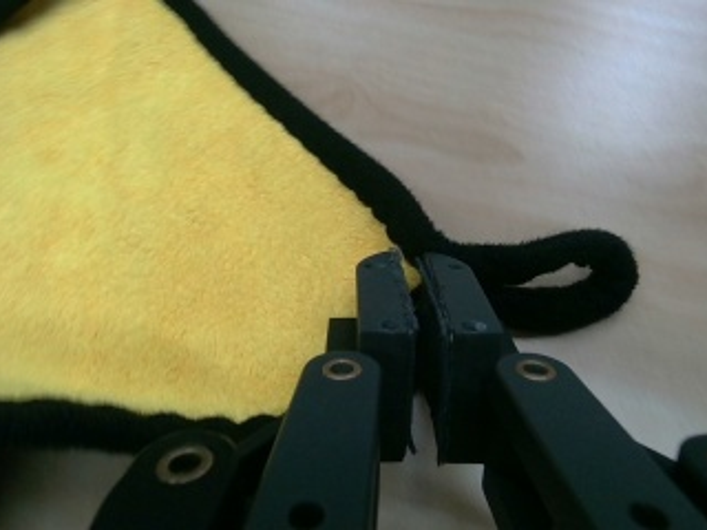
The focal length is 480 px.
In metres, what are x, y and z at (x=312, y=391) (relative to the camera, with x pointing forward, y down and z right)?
(0.066, 0.017, -0.006)

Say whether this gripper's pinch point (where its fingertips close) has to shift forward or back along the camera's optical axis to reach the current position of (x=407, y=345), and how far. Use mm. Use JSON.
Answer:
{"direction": "back", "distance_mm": 36}

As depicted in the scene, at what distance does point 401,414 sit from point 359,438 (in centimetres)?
2.2

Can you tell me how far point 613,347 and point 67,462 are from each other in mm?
116

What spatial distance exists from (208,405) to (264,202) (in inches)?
2.12

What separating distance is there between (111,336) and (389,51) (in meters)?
0.123

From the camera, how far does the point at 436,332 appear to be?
0.078m

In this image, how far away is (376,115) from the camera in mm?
148

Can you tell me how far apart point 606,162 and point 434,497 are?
3.98 inches

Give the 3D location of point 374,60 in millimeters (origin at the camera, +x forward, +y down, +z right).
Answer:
(160, -68, 7)

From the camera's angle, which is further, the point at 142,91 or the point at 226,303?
the point at 142,91

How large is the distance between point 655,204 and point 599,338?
0.143 feet

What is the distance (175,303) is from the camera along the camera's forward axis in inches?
4.11

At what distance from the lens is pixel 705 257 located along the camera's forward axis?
0.116 meters

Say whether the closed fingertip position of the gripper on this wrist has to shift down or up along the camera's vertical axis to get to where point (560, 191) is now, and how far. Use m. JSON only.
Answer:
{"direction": "up", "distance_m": 0.027}

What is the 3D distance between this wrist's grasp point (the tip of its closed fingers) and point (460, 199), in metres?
0.035

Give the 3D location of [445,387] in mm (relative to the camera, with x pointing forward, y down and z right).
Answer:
(75, 19, 14)

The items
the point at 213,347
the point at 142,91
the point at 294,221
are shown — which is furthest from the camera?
the point at 142,91

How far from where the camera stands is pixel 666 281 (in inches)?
4.50

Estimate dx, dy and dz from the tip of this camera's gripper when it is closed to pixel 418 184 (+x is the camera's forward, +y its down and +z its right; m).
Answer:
(0.021, -0.029, 0.005)

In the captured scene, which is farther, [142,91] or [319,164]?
[142,91]

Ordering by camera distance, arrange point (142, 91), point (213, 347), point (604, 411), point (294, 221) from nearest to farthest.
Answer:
point (604, 411), point (213, 347), point (294, 221), point (142, 91)

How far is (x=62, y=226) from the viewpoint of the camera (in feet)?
0.412

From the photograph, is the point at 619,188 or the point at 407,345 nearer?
the point at 407,345

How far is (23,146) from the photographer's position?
152mm

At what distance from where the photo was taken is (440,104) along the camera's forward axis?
0.148m

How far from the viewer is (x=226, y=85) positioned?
0.531ft
